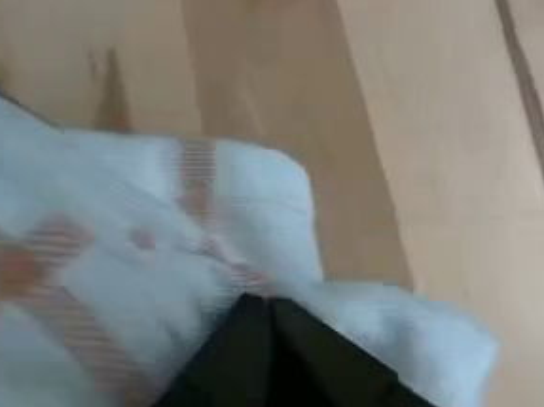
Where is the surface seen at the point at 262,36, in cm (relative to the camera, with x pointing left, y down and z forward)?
(0.3, -4.1, 15.5)

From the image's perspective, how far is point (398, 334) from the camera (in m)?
0.117

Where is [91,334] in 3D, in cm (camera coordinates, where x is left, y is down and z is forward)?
(3.2, 2.3, 10.4)

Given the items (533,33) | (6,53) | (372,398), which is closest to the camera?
(372,398)

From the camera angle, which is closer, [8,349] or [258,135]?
[8,349]

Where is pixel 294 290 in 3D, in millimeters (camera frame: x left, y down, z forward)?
(-4, 17, 118)

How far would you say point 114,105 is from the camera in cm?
13.4

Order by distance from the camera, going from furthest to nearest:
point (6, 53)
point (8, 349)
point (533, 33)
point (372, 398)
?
point (533, 33) → point (6, 53) → point (8, 349) → point (372, 398)

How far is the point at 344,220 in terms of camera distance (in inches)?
5.55

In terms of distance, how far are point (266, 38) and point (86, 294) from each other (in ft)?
0.267

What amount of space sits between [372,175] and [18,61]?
0.085 m

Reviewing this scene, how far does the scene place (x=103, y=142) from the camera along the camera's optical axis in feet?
0.392

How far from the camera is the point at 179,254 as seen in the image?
0.115 meters

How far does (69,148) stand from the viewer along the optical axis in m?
0.116

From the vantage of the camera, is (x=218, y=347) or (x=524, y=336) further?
(x=524, y=336)

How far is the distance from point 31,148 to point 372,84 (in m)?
0.087

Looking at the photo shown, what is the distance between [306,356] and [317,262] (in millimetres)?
48

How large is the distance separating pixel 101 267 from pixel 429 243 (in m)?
0.076

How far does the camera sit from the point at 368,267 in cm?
13.8

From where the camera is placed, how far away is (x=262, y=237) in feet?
0.399

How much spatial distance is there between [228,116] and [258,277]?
43mm

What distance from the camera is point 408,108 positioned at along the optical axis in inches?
6.29
